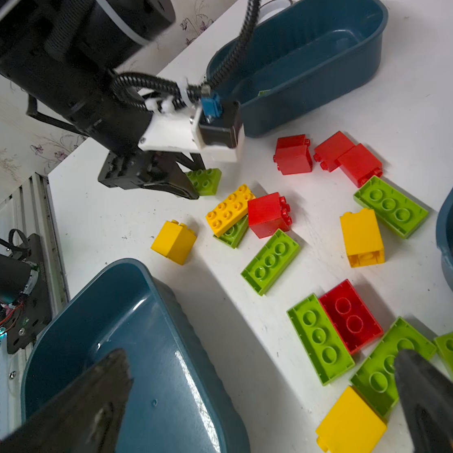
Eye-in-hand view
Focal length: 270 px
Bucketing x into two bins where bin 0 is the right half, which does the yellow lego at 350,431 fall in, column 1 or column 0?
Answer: Column 0.
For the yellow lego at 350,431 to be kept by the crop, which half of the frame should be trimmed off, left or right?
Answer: Left.
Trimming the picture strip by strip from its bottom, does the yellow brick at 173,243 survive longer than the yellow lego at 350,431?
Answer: Yes.
